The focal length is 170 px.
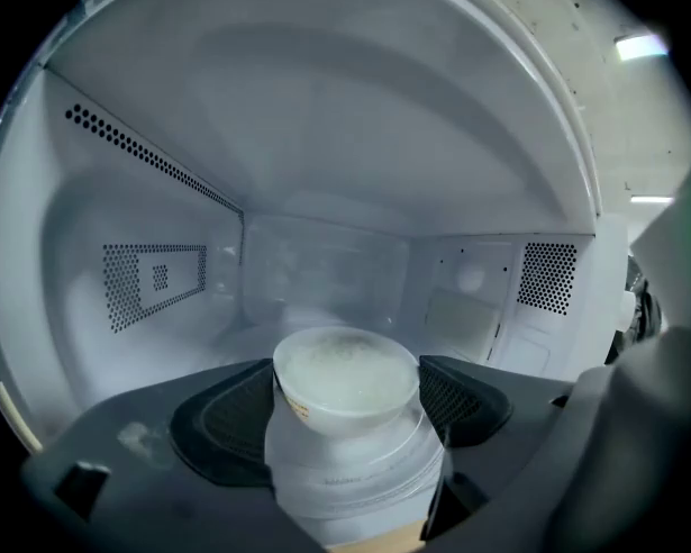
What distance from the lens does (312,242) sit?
0.262 meters

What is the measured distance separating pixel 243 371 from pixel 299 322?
0.683 feet

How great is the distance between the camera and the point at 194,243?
0.139 m

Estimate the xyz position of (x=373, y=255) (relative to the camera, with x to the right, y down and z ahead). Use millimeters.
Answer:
(48, -36, 286)

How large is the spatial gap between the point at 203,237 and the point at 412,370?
22.4cm

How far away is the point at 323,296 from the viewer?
0.908 ft

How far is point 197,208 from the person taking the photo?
0.128m

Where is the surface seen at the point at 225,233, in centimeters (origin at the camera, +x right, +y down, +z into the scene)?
(-15.5, -5.6, 18.9)

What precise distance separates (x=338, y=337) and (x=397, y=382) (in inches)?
1.72

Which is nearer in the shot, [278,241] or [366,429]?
[366,429]

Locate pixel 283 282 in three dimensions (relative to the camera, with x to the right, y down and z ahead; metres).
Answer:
(-0.097, 0.010, 0.258)

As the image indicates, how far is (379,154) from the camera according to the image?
0.094 m

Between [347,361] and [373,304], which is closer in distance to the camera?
[347,361]

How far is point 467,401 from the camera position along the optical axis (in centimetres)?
4.6

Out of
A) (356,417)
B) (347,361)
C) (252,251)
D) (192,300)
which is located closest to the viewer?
(356,417)

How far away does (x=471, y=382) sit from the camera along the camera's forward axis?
4.9 centimetres

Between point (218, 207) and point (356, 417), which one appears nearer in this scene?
point (356, 417)

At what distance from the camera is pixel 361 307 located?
11.64 inches

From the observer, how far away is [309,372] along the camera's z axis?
78 millimetres

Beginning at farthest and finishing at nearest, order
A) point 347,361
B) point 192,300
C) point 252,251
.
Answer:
point 252,251, point 192,300, point 347,361

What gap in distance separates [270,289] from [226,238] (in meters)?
0.099

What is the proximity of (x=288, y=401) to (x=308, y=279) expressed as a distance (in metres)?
0.210

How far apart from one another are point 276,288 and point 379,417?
0.769 feet
